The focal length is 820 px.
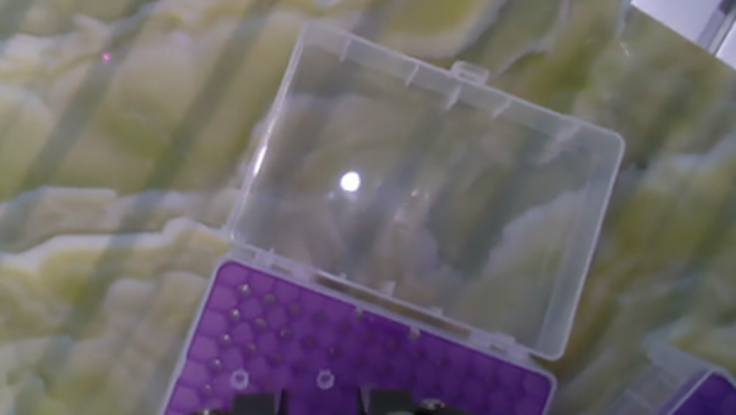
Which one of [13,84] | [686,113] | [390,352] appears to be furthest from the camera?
[686,113]

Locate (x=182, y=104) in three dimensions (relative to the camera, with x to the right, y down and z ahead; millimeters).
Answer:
(-71, -40, 311)

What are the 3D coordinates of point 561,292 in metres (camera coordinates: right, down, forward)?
(0.076, 0.033, 0.326)

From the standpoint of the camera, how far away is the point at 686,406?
0.943 ft

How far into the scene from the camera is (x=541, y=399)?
0.925 ft

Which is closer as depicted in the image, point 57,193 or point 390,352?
point 390,352

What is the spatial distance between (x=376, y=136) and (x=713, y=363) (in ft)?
0.526

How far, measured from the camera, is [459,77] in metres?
0.319

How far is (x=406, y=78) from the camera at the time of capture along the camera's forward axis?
0.317 meters

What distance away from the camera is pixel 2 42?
304mm

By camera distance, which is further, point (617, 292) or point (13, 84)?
point (617, 292)

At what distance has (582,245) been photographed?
326mm

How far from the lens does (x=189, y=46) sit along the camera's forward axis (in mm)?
310

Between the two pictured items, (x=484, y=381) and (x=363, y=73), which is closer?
(x=484, y=381)

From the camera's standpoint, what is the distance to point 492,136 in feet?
1.053

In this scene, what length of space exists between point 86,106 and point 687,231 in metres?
0.239

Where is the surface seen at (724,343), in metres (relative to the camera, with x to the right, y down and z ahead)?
(0.140, 0.053, 0.333)

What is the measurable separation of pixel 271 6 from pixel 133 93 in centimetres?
6.3

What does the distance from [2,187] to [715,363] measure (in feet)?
0.935

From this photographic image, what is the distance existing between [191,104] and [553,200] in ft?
0.479

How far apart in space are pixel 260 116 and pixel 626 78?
144 mm

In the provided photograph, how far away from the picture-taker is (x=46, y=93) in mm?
307

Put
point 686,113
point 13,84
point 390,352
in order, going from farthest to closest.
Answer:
point 686,113
point 13,84
point 390,352
